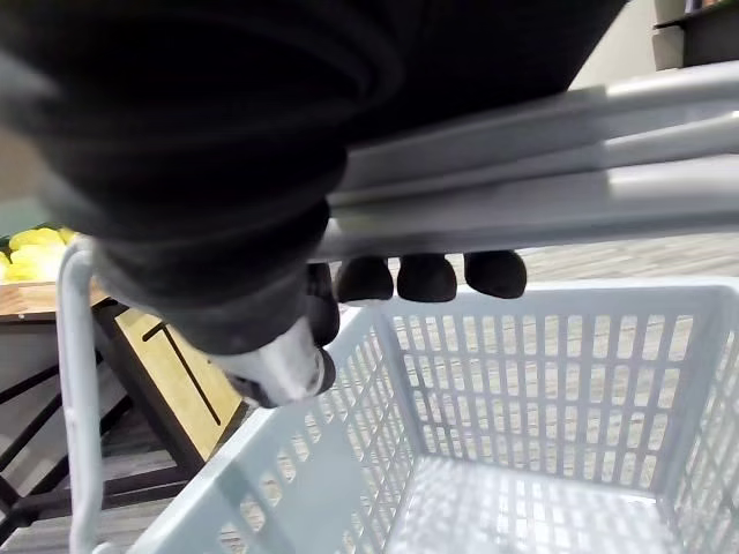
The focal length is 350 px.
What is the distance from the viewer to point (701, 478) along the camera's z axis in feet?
0.75

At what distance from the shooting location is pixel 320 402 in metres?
0.24

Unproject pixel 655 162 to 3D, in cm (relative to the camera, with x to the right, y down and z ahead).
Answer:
(5.9, -2.6, 7.0)

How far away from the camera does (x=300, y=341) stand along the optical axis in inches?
3.24

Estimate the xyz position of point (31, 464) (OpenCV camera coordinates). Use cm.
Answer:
(-101.0, 53.6, 104.7)

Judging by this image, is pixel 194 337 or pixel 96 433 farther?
pixel 96 433

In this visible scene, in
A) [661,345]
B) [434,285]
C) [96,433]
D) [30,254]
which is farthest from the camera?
[30,254]

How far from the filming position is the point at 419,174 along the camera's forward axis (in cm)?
8.2

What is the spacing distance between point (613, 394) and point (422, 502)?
0.19 m

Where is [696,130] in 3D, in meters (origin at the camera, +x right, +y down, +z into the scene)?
(0.064, -0.030, 0.065)

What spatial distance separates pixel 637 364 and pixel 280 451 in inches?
9.84

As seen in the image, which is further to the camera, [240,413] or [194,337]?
[240,413]

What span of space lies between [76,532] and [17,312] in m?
0.68

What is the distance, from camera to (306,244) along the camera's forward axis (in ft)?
0.21

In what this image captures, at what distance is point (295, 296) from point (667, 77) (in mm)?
81

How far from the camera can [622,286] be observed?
239 millimetres

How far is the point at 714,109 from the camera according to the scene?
62 millimetres

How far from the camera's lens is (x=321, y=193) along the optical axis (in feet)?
0.20

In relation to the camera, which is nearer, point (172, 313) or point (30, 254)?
point (172, 313)

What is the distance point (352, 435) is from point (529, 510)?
0.17 meters

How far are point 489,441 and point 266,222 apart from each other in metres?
0.34

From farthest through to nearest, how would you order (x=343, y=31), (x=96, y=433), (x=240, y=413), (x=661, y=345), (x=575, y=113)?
(x=240, y=413)
(x=661, y=345)
(x=96, y=433)
(x=575, y=113)
(x=343, y=31)

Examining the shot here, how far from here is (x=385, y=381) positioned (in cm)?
30.5
